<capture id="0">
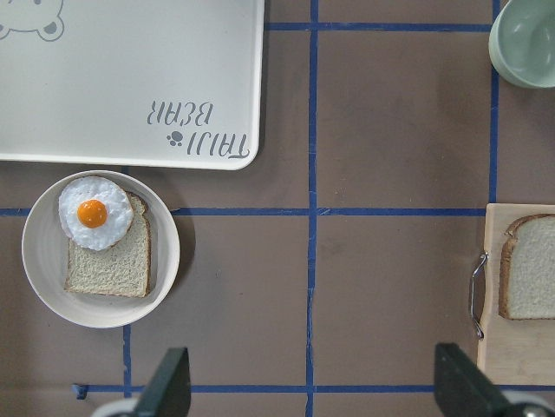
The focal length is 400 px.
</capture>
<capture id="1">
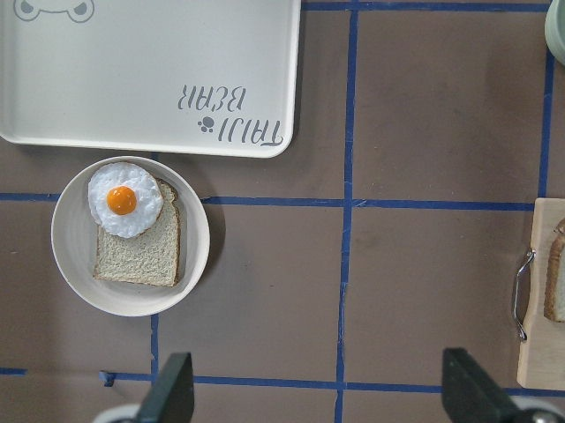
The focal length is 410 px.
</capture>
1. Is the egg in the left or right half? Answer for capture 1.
Left.
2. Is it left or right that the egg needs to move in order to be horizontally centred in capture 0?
Right.
